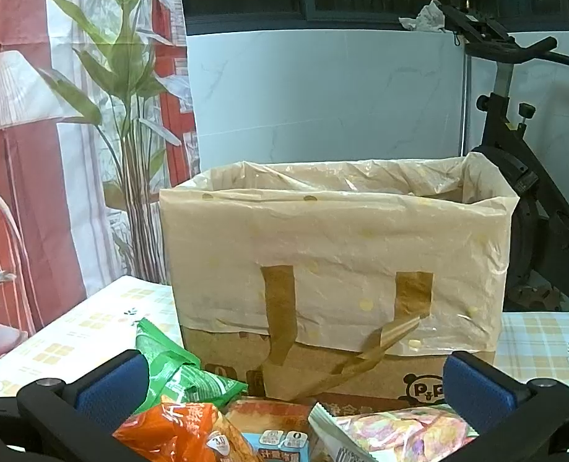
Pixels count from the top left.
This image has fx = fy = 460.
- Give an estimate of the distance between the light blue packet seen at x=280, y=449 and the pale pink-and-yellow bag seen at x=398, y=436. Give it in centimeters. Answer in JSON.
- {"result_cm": 11.4}
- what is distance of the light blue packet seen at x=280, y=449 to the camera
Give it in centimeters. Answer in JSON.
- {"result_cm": 32.6}
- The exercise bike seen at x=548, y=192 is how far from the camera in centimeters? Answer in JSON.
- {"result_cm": 118.5}
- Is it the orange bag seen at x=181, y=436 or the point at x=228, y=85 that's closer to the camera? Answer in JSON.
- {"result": "orange bag seen at x=181, y=436"}
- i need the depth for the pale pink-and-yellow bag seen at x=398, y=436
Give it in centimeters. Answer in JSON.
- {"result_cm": 24.8}
